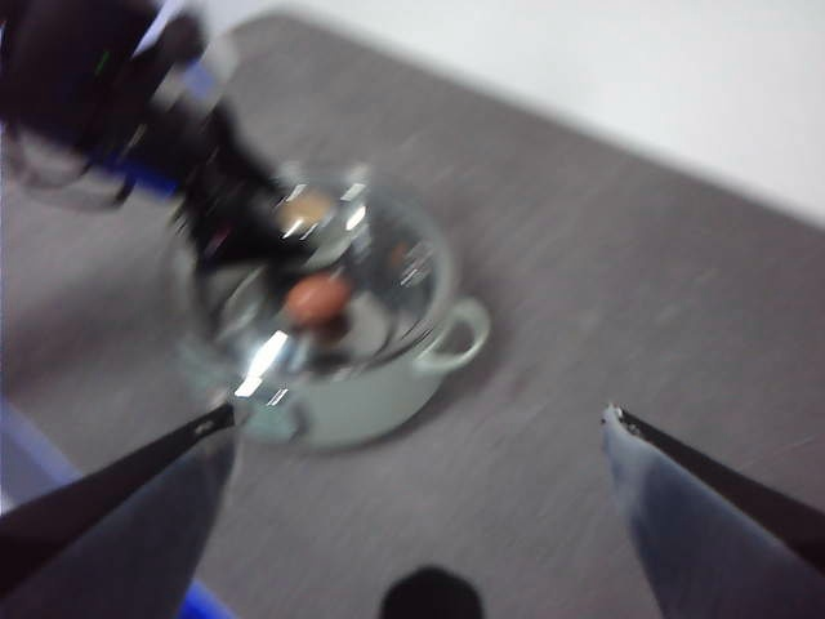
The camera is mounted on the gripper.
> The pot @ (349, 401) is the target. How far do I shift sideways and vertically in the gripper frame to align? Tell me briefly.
It's 55 millimetres to the left and 155 millimetres down.
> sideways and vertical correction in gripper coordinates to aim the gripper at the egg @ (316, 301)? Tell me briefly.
You'd move 95 millimetres to the left and 112 millimetres down.
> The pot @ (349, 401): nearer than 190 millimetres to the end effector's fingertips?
nope
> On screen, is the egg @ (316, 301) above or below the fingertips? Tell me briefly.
The egg @ (316, 301) appears above the fingertips in the image.
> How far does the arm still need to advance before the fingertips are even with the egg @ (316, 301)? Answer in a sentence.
Projected onto the approach axis, the distance from the fingertips to the egg @ (316, 301) comes to 376 millimetres.
